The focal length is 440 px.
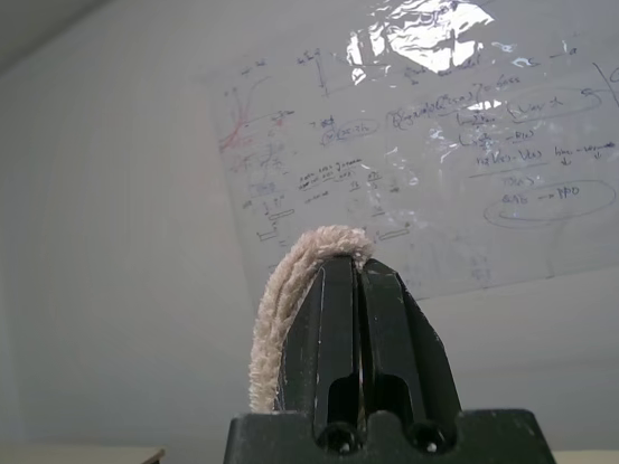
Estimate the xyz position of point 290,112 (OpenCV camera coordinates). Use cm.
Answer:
(-5.9, -37.4, 136.7)

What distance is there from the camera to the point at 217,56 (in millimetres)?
1466

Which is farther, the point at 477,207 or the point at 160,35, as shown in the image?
the point at 160,35

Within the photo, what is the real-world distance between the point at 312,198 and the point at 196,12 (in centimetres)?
78.0

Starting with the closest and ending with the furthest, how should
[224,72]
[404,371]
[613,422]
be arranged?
1. [404,371]
2. [613,422]
3. [224,72]

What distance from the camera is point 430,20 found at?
3.861ft

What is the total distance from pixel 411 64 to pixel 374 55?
11.2 cm

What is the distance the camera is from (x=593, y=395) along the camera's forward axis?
108.2cm

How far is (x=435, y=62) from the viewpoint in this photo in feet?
3.867

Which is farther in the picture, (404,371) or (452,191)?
(452,191)

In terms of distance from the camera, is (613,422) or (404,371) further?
(613,422)

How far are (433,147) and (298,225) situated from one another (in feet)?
1.541

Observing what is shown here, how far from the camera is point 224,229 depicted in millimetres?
1508

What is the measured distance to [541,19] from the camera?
3.500 feet

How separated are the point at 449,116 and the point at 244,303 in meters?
0.875

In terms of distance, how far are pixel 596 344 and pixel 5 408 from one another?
8.041 feet

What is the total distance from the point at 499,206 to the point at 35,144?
1888 millimetres

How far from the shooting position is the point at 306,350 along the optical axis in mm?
88

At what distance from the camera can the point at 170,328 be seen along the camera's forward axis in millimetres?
1641

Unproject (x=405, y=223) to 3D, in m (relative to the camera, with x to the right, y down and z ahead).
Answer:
(0.273, -0.025, 1.244)

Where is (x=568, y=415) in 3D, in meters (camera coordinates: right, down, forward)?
(0.657, 0.466, 1.108)

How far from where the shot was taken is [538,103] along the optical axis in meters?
1.083

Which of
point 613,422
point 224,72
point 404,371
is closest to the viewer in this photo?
point 404,371
